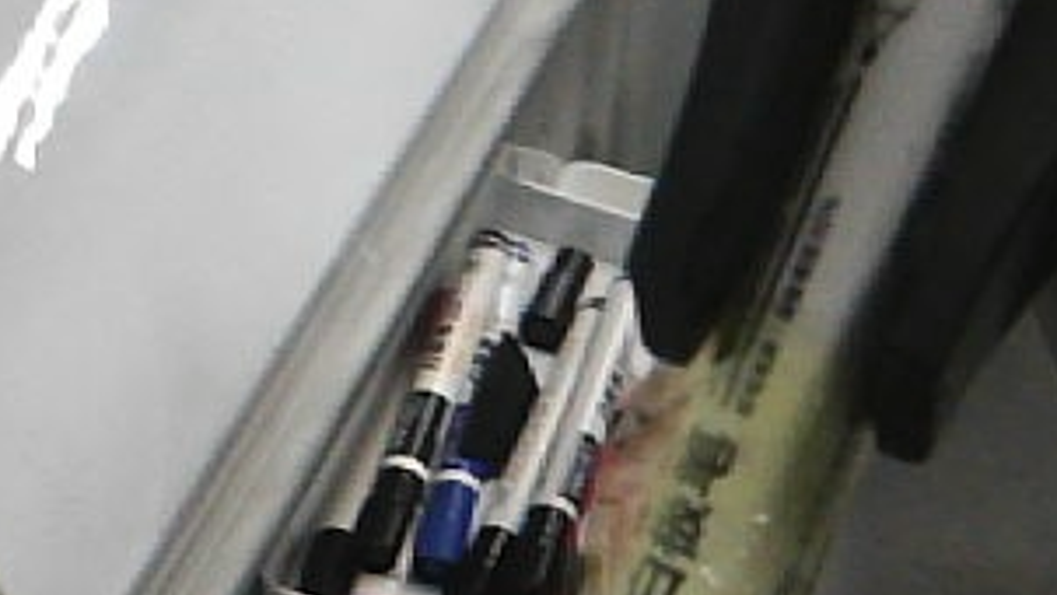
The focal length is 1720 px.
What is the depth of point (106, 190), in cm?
31.7
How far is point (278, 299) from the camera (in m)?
0.340
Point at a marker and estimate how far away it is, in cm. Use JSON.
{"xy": [736, 456], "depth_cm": 15.9}
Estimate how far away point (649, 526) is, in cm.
16.6
